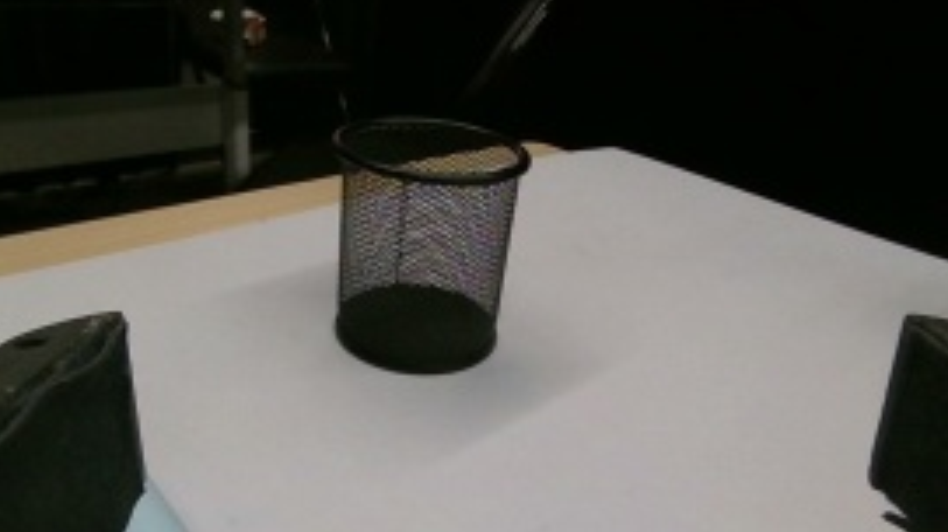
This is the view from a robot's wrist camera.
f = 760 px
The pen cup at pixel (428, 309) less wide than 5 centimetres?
no

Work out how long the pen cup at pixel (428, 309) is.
approximately 5.0 inches

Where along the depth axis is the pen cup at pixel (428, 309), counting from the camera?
approximately 13.6 inches

